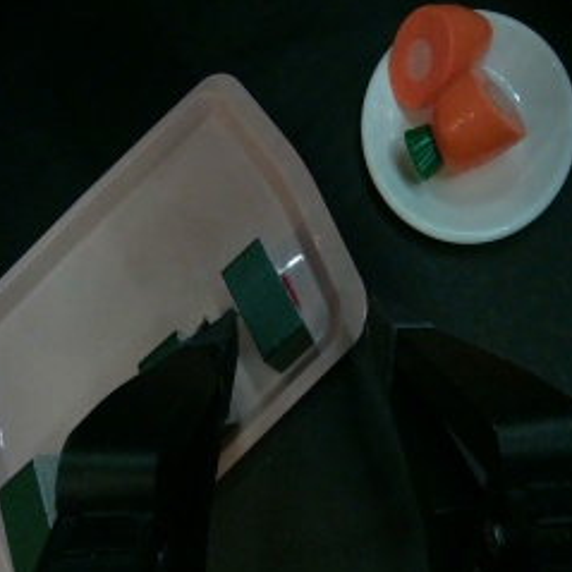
Estimate the camera's range to the spot at [15, 441]. Round it. Tell me briefly. Its depth is about 21cm.
Give a pixel on a plate, and its distance along the optical axis in cm. [120, 264], 23cm
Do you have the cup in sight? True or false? false
what's the real distance the spot at [63, 259] to the spot at [37, 544]
Round it. Tell me briefly. Roughly 12cm in a straight line.
